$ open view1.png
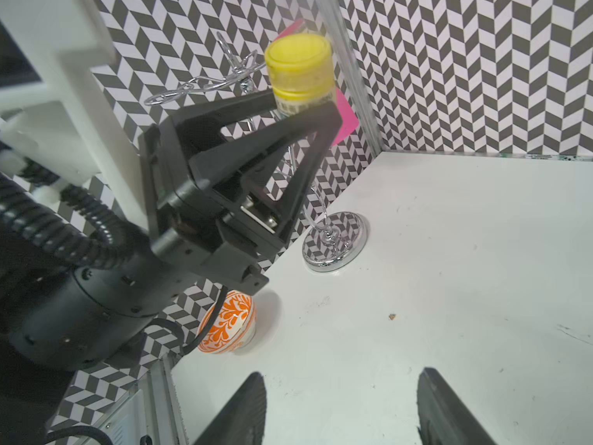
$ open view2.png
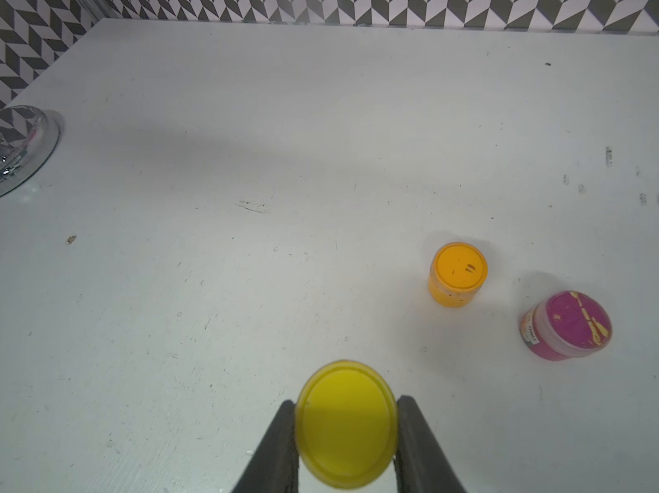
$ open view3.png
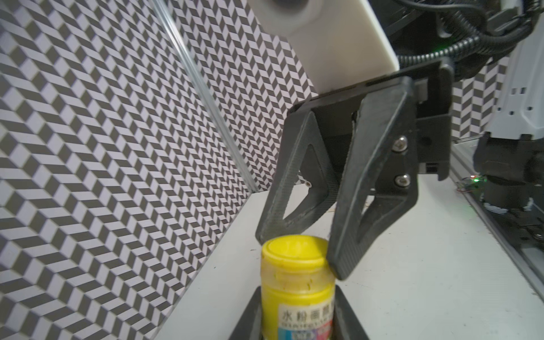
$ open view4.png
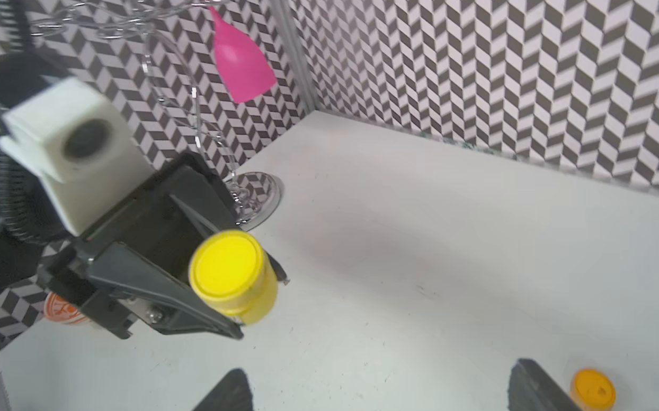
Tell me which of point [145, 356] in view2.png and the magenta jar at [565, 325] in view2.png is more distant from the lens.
point [145, 356] in view2.png
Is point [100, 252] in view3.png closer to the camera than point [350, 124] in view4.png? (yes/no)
yes
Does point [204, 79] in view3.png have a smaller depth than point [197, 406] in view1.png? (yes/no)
no
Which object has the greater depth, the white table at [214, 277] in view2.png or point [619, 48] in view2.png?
point [619, 48] in view2.png
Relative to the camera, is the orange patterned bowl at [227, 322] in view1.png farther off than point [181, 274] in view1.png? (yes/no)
yes
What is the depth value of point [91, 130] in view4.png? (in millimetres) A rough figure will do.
163
